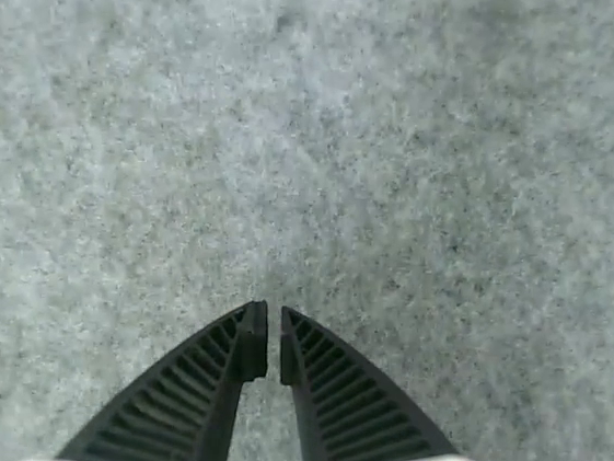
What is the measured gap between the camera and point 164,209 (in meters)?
0.141

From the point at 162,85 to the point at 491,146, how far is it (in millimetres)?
97

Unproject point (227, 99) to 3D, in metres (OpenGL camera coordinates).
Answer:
(-0.023, 0.038, -0.145)

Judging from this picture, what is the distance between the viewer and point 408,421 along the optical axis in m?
0.090

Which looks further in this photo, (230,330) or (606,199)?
(606,199)

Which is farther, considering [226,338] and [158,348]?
[158,348]

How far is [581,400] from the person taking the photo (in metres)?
0.135

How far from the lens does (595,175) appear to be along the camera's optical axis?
0.142 meters

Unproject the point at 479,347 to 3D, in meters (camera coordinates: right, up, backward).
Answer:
(0.048, -0.032, -0.137)

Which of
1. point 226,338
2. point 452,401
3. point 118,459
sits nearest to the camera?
point 118,459

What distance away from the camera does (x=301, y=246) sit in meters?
0.140

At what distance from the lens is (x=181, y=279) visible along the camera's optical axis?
0.457 ft

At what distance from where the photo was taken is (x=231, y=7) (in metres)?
0.148

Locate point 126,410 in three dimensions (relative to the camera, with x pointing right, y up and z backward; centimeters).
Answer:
(-3.3, -3.3, -9.0)

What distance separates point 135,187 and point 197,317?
41 millimetres

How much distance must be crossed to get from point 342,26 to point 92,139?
0.080 m

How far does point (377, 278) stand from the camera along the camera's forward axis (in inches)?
5.47

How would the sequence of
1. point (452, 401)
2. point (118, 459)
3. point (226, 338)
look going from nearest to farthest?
point (118, 459) < point (226, 338) < point (452, 401)

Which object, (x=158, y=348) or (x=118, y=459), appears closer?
(x=118, y=459)

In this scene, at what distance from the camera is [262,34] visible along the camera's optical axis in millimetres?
147

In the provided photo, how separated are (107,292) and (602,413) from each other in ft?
0.461

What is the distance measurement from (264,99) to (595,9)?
0.102 meters

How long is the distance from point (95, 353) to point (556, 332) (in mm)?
128
